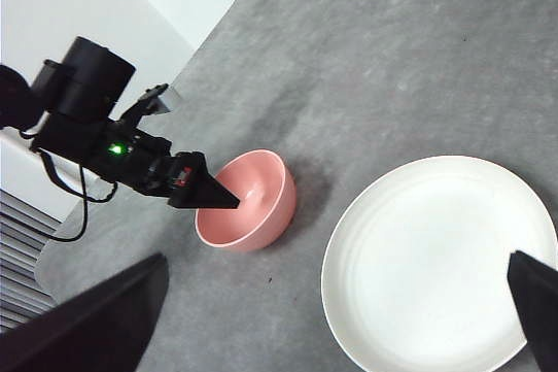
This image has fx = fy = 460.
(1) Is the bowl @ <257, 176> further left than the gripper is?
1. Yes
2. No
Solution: 1
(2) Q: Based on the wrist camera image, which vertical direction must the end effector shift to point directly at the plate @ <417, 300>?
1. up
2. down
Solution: 2
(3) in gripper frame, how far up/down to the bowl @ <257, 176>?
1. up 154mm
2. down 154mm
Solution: 2
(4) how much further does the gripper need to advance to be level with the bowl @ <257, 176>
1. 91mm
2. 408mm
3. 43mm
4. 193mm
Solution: 2
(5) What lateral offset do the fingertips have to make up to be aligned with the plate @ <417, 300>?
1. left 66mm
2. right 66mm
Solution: 2
